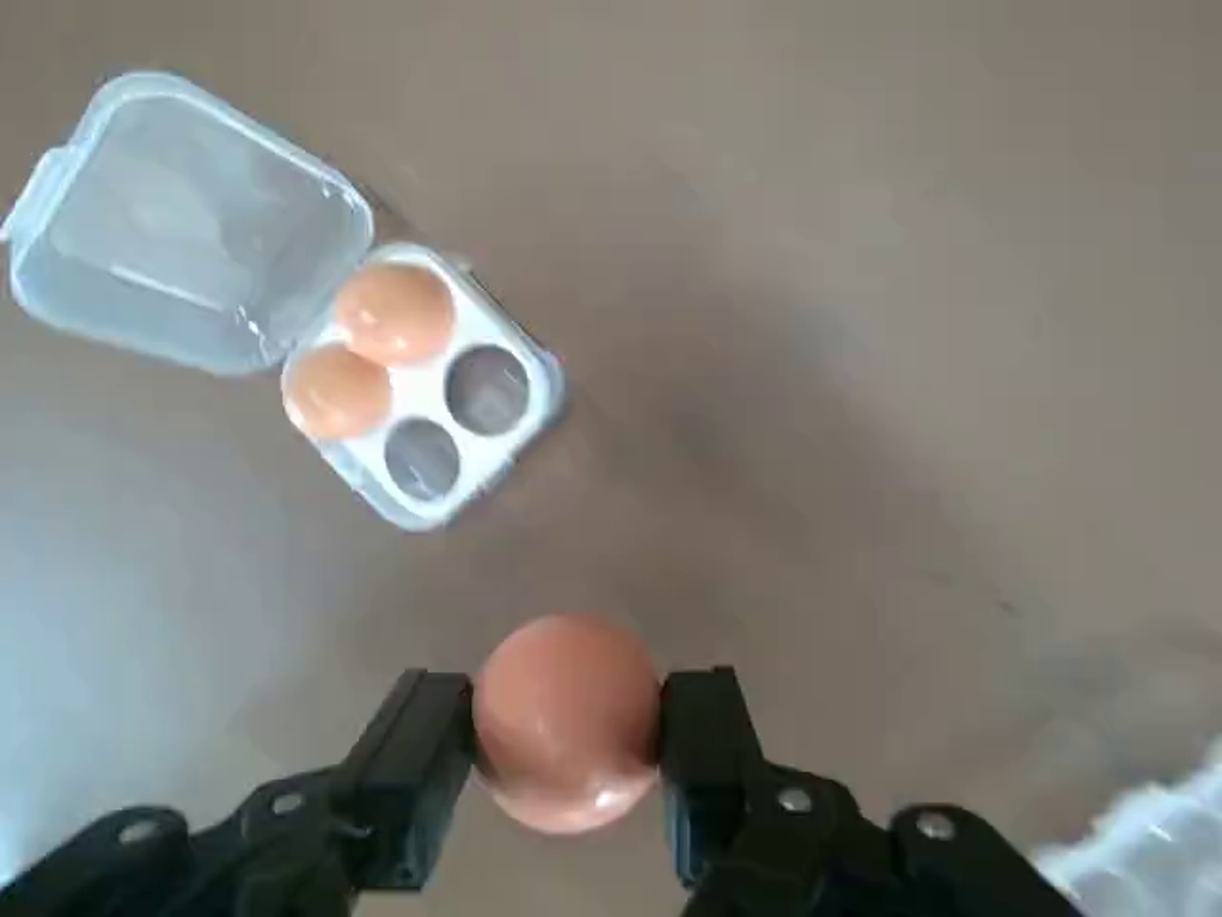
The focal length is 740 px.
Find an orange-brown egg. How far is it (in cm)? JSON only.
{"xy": [337, 392], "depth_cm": 31.2}
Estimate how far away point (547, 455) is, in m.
0.352
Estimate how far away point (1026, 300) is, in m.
0.297
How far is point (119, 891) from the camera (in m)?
0.083
